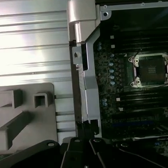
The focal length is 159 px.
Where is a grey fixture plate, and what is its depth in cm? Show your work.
Pixel: (41, 124)
Endpoints: (3, 86), (8, 154)
Span in pixels = √((8 - 3)² + (154 - 86)²) = 68 px
Physical span ≈ 15.5 cm
Depth = focal length · physical span / span in pixels = 159 · 15.5 / 68 = 36.2 cm
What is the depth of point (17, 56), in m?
0.373
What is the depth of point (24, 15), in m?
0.374
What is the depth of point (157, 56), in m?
0.354
